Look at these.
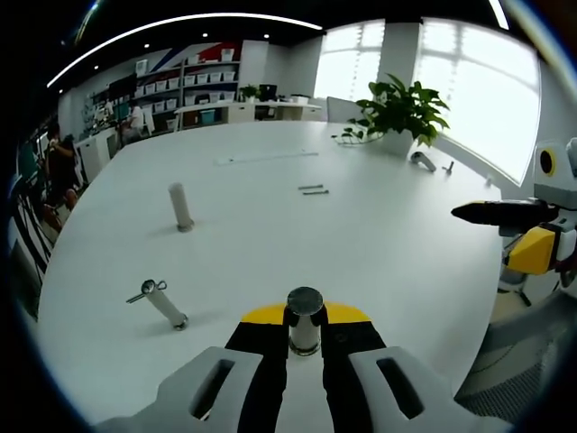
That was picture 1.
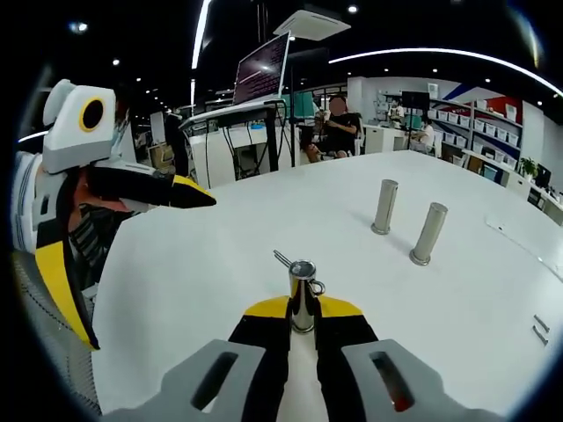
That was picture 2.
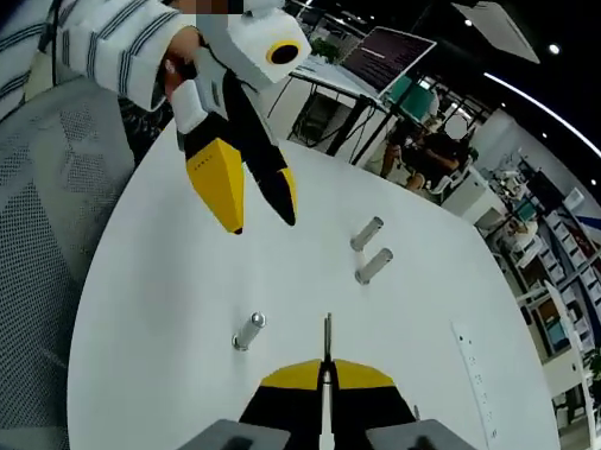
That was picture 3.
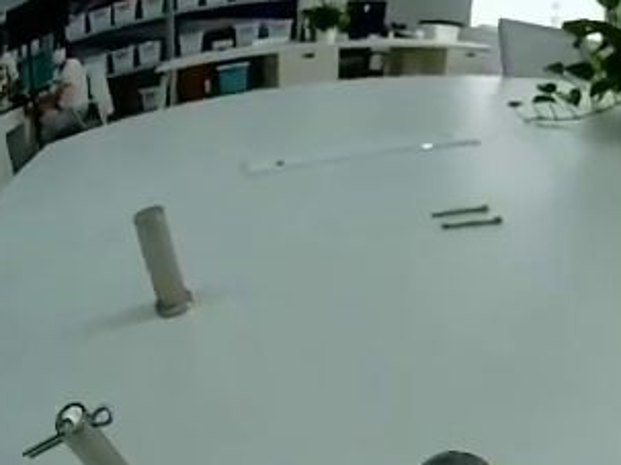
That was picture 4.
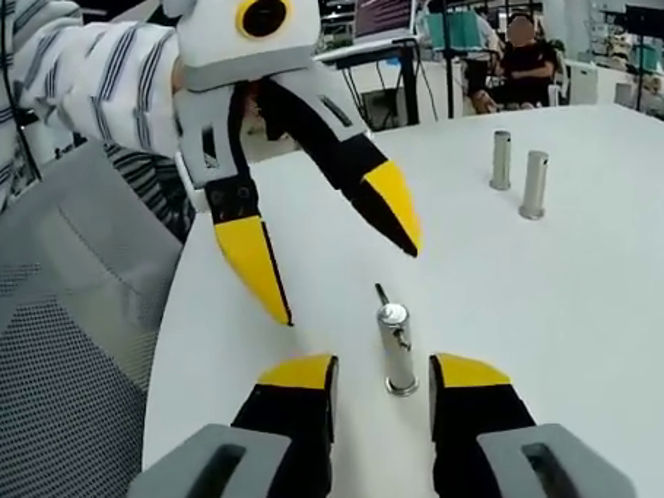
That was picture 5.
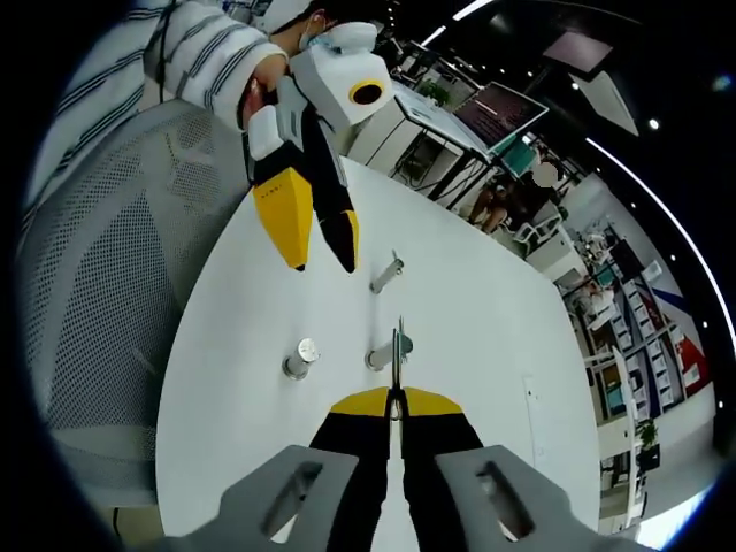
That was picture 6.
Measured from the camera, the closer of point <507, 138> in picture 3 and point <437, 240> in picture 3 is point <437, 240> in picture 3.
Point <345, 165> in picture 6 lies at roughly 48.9 cm from the camera.
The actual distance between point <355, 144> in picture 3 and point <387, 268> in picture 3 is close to 188.6 cm.
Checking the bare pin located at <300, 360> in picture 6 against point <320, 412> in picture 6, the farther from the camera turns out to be point <320, 412> in picture 6.
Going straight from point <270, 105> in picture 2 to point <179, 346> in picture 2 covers 50.1 cm.
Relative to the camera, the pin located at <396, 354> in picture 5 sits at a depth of 13.6 cm.
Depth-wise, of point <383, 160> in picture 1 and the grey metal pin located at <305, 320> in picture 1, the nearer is the grey metal pin located at <305, 320> in picture 1.
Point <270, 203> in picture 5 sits 38.3 cm from the camera.
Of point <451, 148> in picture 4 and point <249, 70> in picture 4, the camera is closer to point <451, 148> in picture 4.
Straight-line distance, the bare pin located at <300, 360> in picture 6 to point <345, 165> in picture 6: 44.4 cm.
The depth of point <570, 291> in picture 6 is 289.8 cm.
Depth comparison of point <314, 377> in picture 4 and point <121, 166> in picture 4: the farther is point <121, 166> in picture 4.
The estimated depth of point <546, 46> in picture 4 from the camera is 120.7 cm.
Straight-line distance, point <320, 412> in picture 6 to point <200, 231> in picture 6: 26.5 cm.
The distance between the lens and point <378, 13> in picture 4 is 337.5 cm.
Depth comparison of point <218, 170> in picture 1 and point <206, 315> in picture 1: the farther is point <218, 170> in picture 1.
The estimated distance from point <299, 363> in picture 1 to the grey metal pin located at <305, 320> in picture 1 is 7.1 cm.
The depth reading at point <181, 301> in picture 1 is 15.2 cm.
